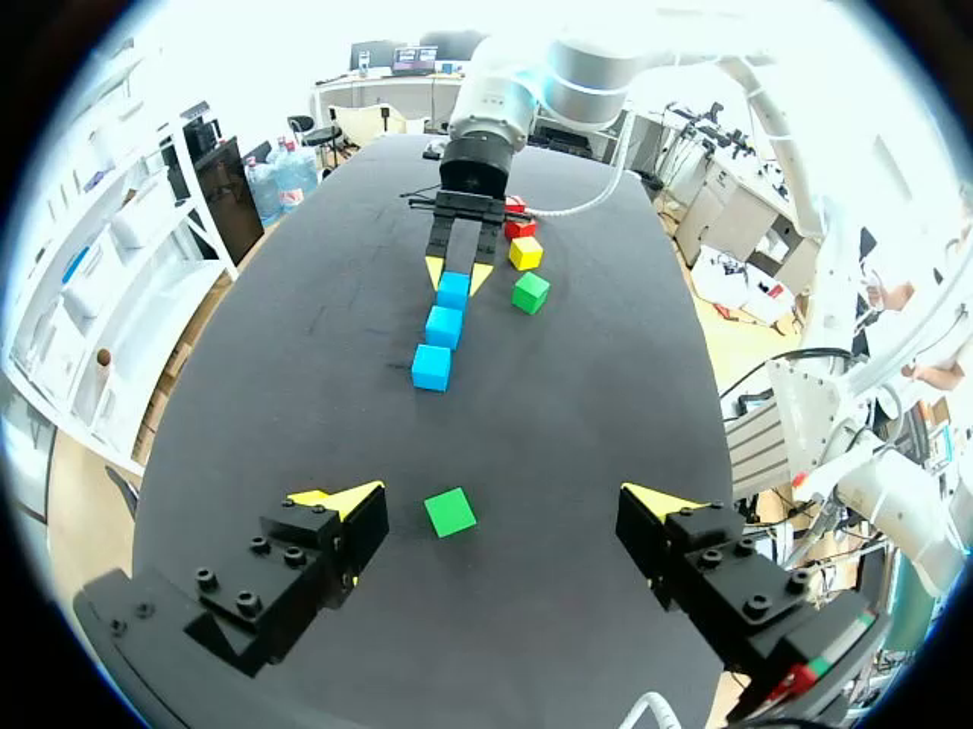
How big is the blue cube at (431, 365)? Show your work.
Real size ~ 3.9 cm
Endpoints: (428, 389), (434, 347)
Size in pixels = sqrt((434 - 428)**2 + (389 - 347)**2) = 42 px
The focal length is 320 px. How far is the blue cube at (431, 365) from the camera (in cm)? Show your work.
Depth = focal length * real size / size in pixels = 320 * 3.9 / 42 = 29.7 cm
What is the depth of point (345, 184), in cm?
47.9
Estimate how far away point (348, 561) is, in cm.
6.9
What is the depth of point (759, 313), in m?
1.62
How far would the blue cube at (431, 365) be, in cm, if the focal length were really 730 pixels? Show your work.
Depth = focal length * real size / size in pixels = 730 * 3.9 / 42 = 67.8 cm
